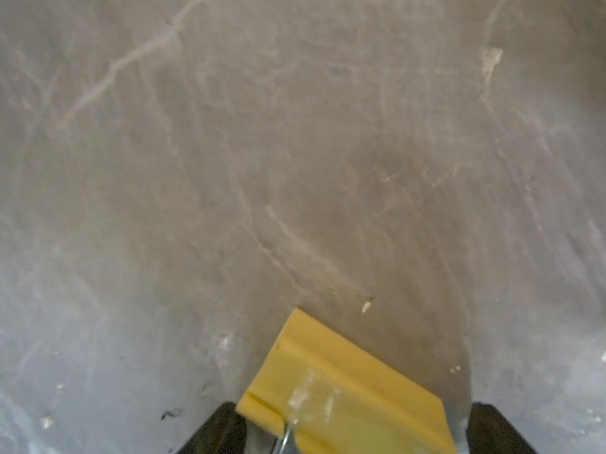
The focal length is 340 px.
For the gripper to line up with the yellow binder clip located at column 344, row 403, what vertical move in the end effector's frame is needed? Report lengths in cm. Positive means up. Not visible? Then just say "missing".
1.3

